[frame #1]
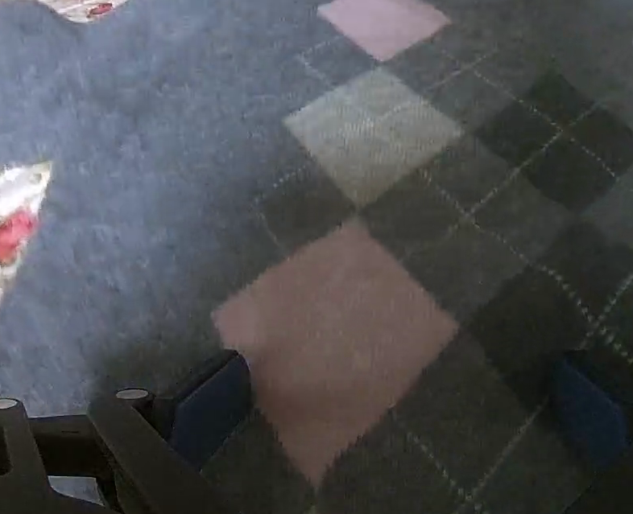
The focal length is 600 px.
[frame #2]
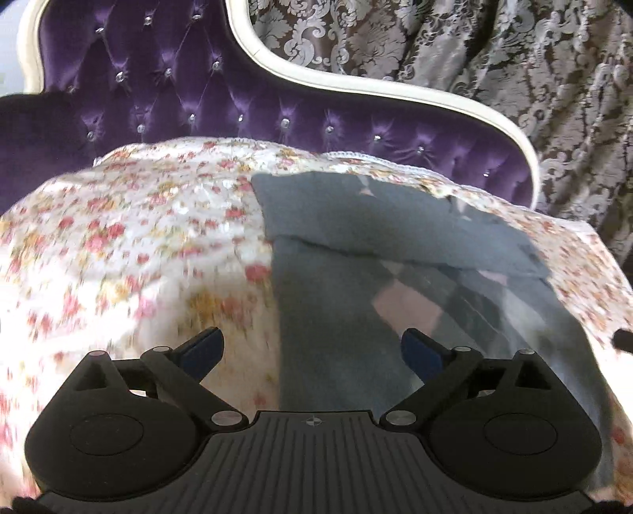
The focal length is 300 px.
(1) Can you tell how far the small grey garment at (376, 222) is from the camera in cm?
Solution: About 34.0 cm.
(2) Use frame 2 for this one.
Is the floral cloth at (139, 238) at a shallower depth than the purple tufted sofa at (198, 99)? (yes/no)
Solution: Yes.
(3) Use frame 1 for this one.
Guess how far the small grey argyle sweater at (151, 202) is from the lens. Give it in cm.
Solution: About 19.2 cm.
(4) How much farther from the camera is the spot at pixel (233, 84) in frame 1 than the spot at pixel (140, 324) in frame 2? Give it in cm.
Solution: 5.1 cm.
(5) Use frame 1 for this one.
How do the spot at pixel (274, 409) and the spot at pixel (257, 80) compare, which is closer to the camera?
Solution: The spot at pixel (274, 409).
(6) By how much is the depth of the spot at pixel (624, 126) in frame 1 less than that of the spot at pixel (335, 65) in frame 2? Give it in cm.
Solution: 31.1 cm.
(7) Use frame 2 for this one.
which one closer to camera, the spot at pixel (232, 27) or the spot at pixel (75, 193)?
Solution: The spot at pixel (75, 193).
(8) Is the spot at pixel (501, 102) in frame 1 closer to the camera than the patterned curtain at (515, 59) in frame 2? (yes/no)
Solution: Yes.
